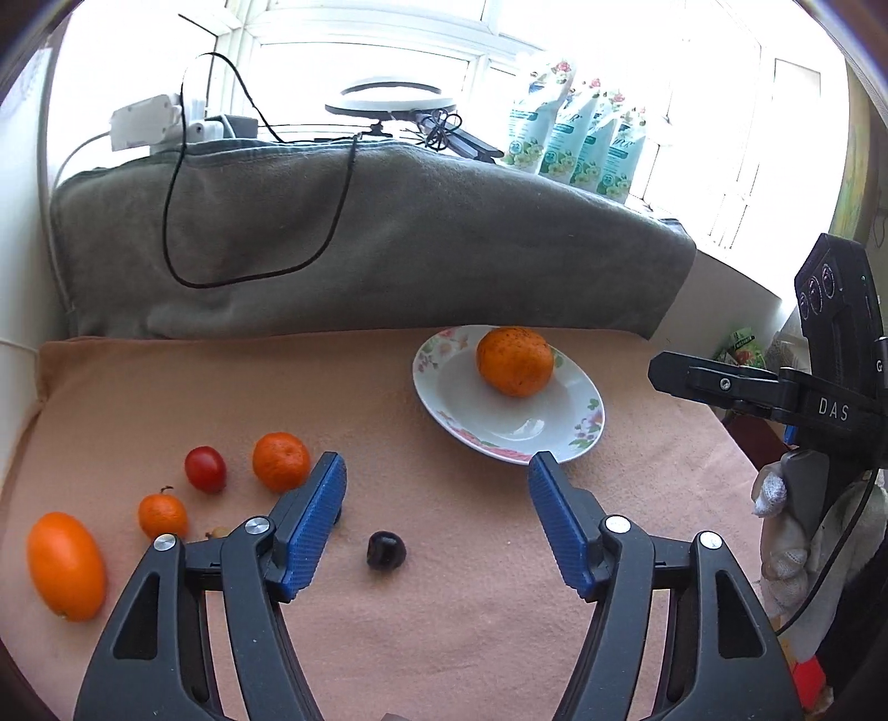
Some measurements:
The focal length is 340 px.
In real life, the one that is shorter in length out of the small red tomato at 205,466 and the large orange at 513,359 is the small red tomato.
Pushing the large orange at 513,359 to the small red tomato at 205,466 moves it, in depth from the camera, closer
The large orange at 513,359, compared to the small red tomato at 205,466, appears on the right side in the image.
